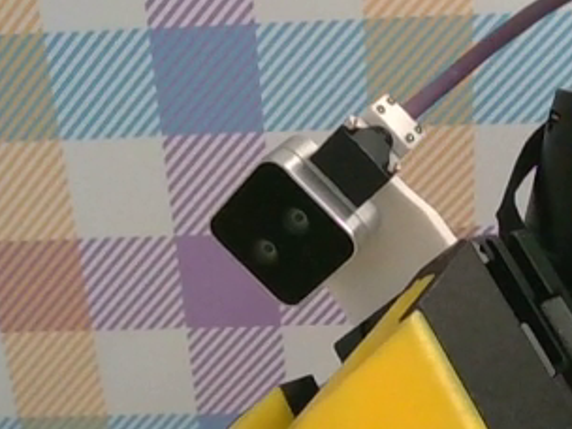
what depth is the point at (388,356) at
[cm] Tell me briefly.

The estimated depth of the point at (388,356) from the camera is 15 centimeters.

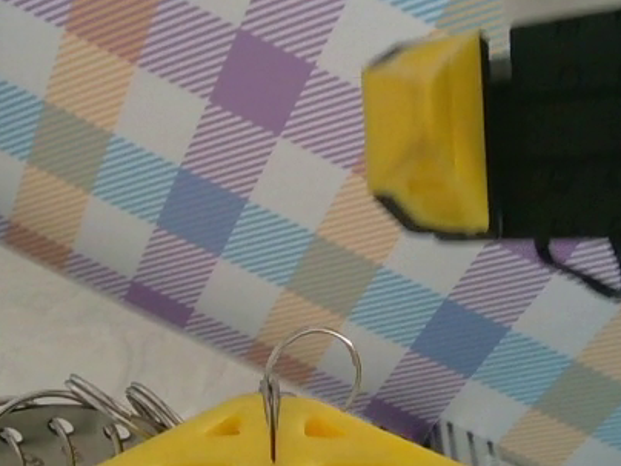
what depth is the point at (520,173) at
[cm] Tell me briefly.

The estimated depth of the point at (520,173) from the camera is 19 centimeters.

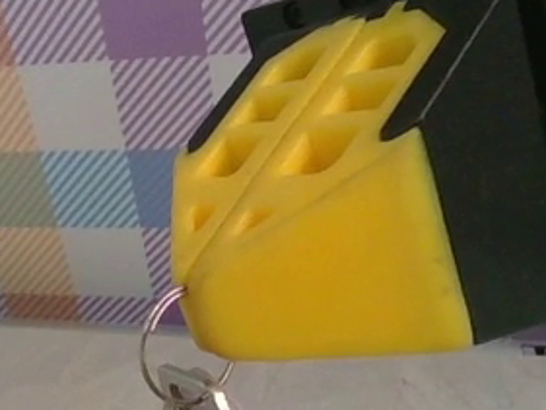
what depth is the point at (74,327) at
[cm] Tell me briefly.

The estimated depth of the point at (74,327) from the camera is 78 centimeters.

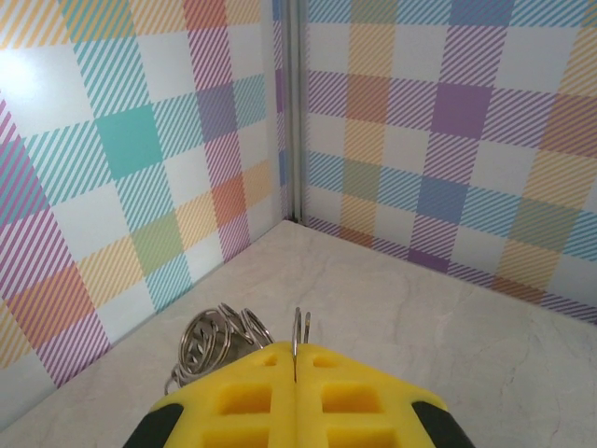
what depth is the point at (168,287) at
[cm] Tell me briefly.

The estimated depth of the point at (168,287) from the camera is 66 centimeters.

